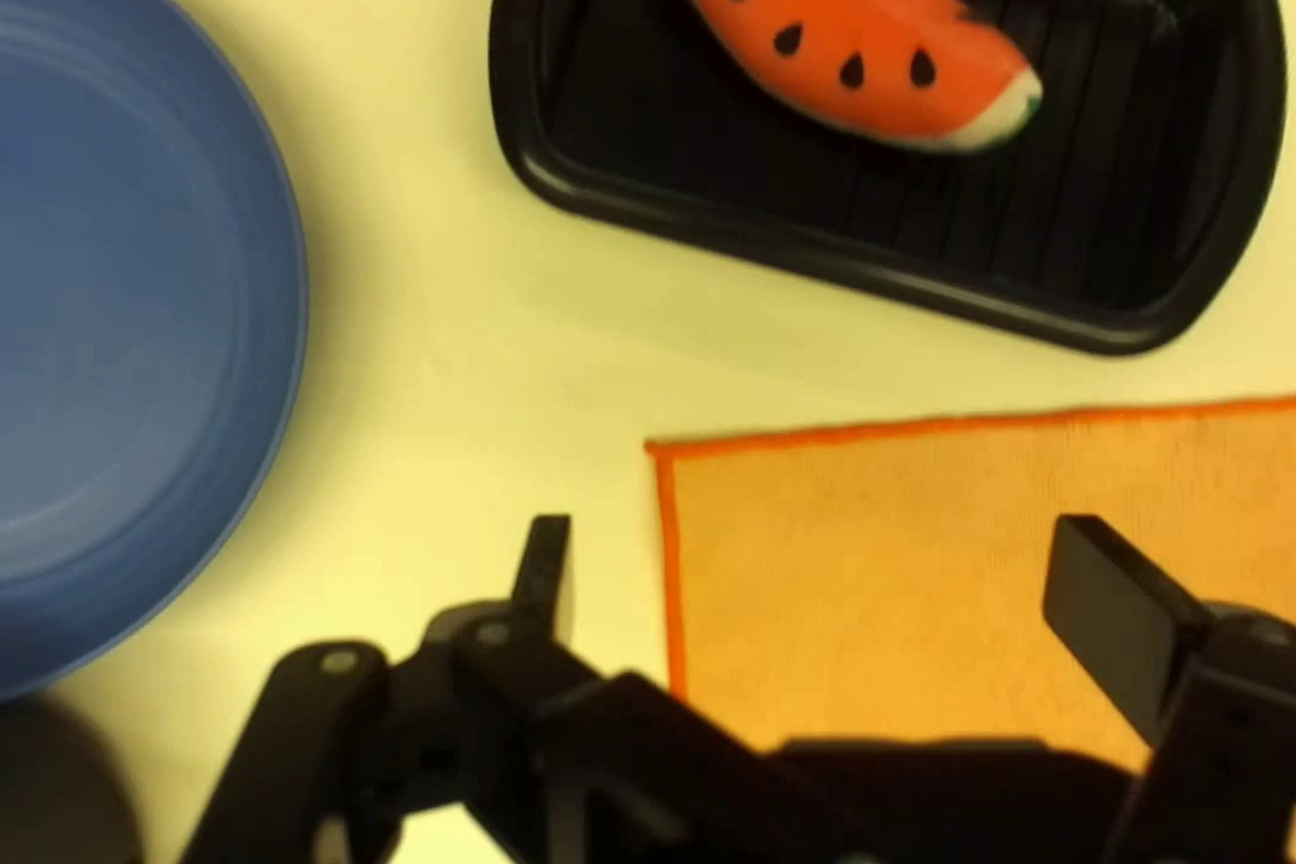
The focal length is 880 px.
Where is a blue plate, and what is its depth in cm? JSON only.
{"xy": [42, 276], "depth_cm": 29.6}
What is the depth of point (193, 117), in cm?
28.6
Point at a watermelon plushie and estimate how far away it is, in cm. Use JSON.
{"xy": [883, 72], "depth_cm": 26.3}
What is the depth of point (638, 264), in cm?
30.5
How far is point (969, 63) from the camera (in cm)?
25.4
